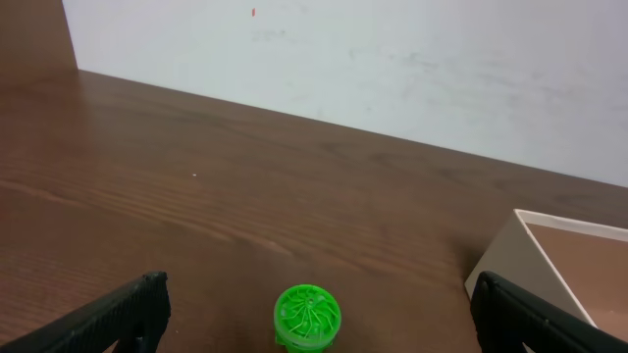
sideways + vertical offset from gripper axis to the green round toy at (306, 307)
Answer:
0.7 cm left, then 12.6 cm down
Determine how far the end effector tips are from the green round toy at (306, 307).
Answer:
Approx. 16.4 cm
